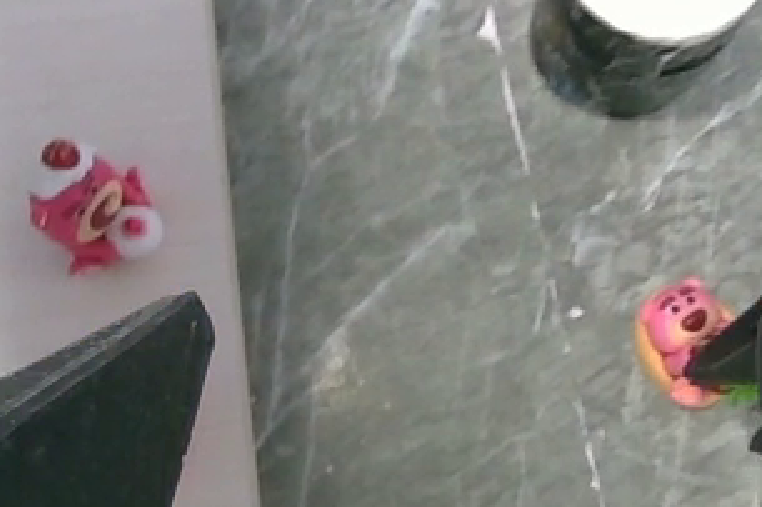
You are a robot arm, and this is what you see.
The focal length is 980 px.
- How much is the width of the pink plastic figurine at pixel 96,211, in cm? Roughly is fine. Just the number.
= 5
